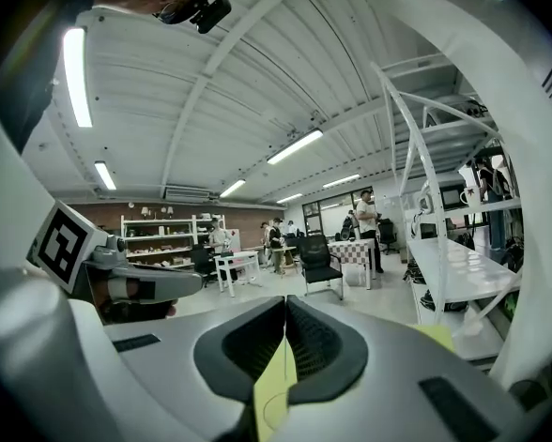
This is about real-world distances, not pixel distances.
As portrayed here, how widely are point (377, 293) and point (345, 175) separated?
376.7 cm

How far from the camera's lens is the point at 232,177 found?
398.5cm

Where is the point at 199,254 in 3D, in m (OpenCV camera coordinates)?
(-2.177, 0.938, 3.737)

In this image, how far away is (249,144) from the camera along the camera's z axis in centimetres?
262.7

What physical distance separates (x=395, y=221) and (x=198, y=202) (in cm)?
673.6

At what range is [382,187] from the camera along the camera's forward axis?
4111 millimetres

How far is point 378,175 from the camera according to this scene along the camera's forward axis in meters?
4.17

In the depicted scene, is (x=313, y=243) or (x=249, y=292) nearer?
(x=313, y=243)

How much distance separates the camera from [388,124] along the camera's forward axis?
1.99 m

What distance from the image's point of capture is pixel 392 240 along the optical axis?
12.131 ft

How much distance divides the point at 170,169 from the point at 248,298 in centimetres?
334.1

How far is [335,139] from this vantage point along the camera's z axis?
2.62 meters

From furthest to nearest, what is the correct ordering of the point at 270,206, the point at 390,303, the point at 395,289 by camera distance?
the point at 270,206 → the point at 395,289 → the point at 390,303

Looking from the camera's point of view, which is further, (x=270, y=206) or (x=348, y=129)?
(x=270, y=206)

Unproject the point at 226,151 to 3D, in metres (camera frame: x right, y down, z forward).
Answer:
(-1.036, -1.445, 2.753)

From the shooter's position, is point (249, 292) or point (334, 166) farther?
point (334, 166)

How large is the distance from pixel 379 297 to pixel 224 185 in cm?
479.0

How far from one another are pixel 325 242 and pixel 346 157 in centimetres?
263.5

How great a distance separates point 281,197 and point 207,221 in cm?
275.1

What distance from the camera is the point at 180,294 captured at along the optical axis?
13.0 centimetres

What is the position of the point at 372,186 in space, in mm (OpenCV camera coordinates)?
(3376, -1266, 4327)

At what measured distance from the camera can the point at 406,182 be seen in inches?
43.97

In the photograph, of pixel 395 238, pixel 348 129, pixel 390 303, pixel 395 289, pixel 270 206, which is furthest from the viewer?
pixel 270 206
